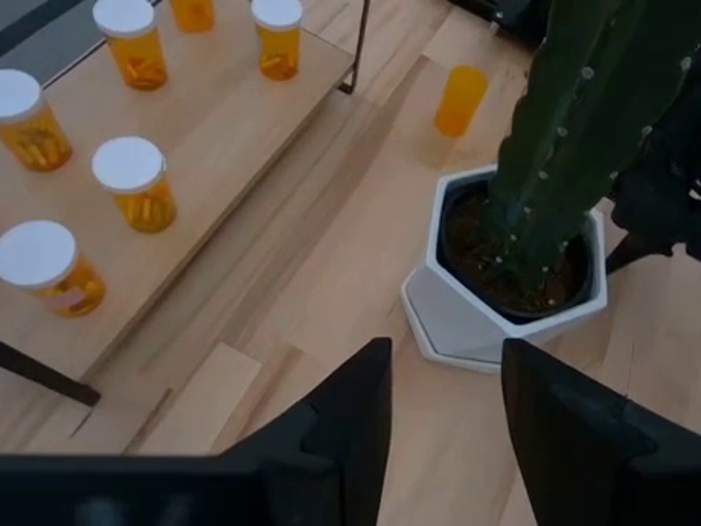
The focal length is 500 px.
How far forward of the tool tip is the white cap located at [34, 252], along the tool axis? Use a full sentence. Looking down the gripper's axis, the fingertips are behind the white cap located at [34, 252] by 7.5 in.
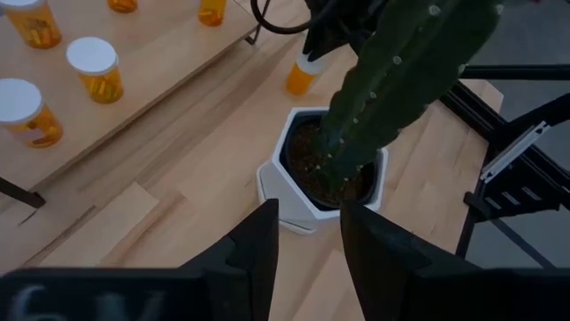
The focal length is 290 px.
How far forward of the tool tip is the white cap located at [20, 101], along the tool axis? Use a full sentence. Looking down the gripper's axis, the fingertips are behind the white cap located at [20, 101] by 6.6 in.
